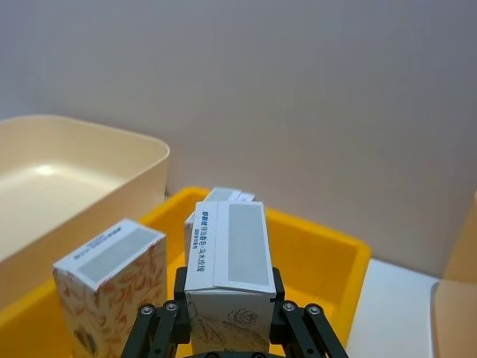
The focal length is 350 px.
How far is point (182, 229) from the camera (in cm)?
34.4
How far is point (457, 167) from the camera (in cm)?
31.8
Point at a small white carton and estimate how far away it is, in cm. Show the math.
Location: (229, 279)
Opposite edges: (187, 277), (273, 274)
Size in pixels = √((273 − 187)² + (277 − 274)²) = 86 px
Physical size ≈ 3.5 cm
Distance = focal length × physical size ÷ size in pixels = 350 × 3.5 ÷ 86 = 14.2 cm
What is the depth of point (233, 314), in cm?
14.5
